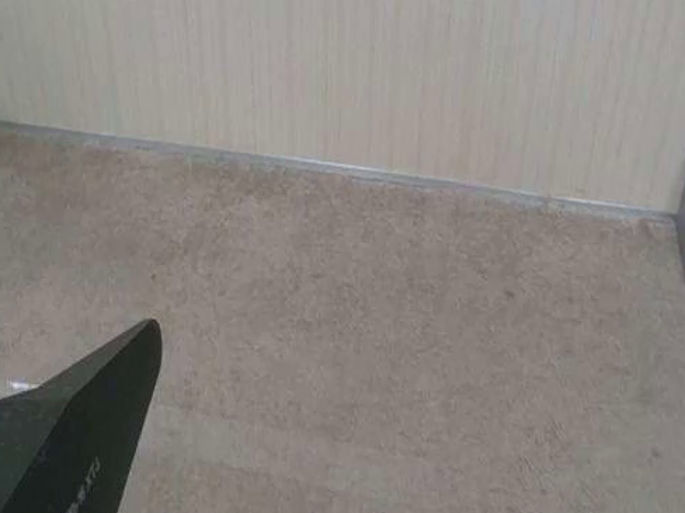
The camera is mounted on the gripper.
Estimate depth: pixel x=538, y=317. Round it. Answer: 79 centimeters
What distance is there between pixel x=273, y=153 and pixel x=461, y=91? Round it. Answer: 27 centimeters
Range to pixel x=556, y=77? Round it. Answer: 89 centimeters
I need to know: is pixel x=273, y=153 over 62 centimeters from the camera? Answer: Yep
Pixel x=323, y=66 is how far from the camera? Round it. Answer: 93 centimeters
